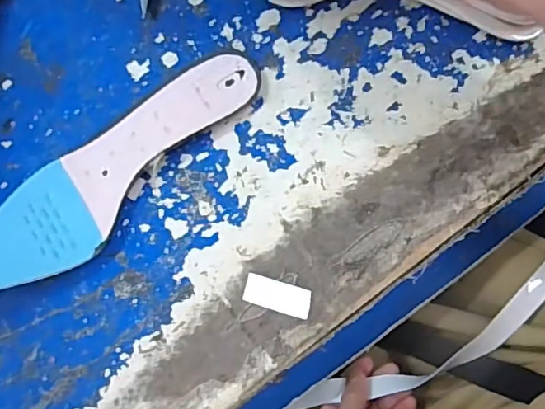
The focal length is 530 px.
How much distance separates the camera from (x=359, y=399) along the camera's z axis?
0.432m

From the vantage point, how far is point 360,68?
14.67 inches

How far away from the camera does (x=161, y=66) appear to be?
408 millimetres

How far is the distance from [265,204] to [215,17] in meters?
0.146

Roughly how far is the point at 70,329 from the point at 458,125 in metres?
0.309

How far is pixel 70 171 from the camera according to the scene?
40.4 centimetres

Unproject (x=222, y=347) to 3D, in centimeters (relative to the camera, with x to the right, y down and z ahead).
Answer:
(-3.4, 9.8, 36.6)

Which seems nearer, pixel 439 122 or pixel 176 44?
pixel 439 122

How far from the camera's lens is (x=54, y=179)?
0.403m

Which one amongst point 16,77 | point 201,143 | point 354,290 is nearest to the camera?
point 354,290

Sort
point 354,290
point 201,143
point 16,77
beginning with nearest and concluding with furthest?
point 354,290 → point 201,143 → point 16,77

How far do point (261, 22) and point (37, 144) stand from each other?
0.630 feet

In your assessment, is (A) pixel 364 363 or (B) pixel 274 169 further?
(A) pixel 364 363

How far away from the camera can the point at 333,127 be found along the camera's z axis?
370mm

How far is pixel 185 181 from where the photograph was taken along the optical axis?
390 millimetres

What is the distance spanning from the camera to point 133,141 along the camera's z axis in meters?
0.392

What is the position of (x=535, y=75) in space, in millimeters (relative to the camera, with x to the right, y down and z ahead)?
(178, -88, 342)

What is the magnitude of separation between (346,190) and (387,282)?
6.9 centimetres

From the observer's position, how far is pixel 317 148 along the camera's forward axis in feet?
1.218

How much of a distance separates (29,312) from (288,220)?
0.201 m

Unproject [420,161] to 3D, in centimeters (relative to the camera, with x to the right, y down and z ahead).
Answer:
(10.2, -3.0, 35.3)

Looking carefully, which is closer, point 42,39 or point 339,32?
point 339,32

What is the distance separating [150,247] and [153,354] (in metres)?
0.074
